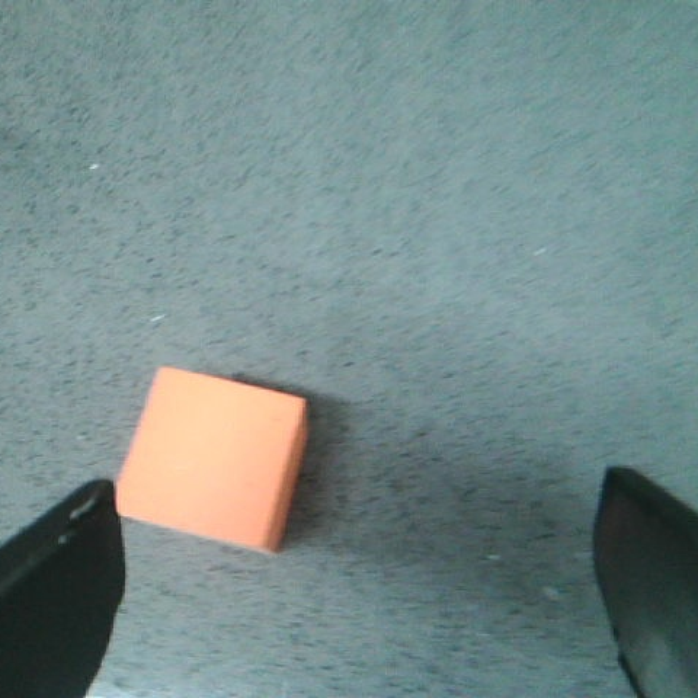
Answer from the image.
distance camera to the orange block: 28 centimeters
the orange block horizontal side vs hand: left
